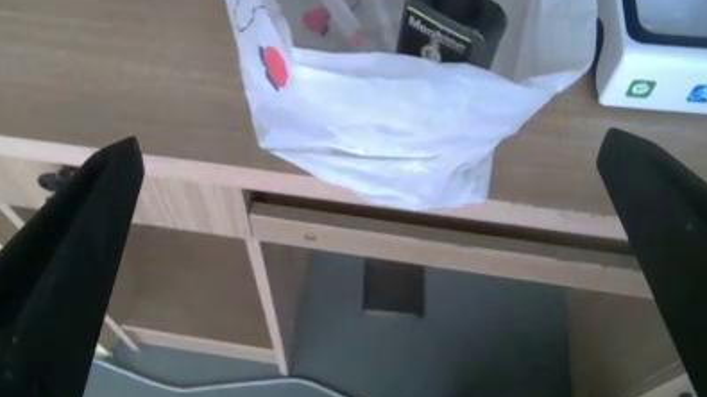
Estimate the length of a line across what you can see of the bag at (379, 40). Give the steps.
Real span ~ 25.5 cm
Edge pixels: (239, 53), (594, 21)
Span in the image = sqrt((594 - 239)**2 + (53 - 21)**2) = 356 px
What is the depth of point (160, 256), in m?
1.04
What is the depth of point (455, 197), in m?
0.40
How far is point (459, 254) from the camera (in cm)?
53.0
